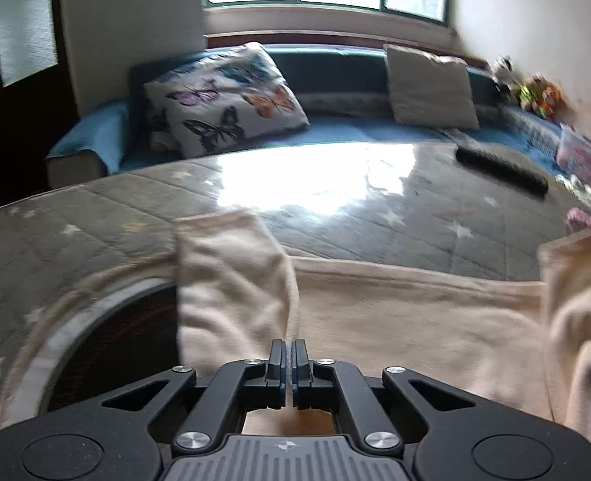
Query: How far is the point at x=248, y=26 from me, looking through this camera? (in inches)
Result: 75.4 inches or so.
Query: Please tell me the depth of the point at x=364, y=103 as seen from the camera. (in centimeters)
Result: Depth: 168.8 centimeters.
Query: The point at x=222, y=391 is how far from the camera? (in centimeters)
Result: Estimated at 8.0 centimeters.
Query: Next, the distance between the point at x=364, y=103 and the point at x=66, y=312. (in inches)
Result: Somewhere around 70.6 inches.
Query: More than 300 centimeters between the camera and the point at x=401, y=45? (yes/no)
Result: no
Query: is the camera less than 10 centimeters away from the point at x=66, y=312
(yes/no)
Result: no
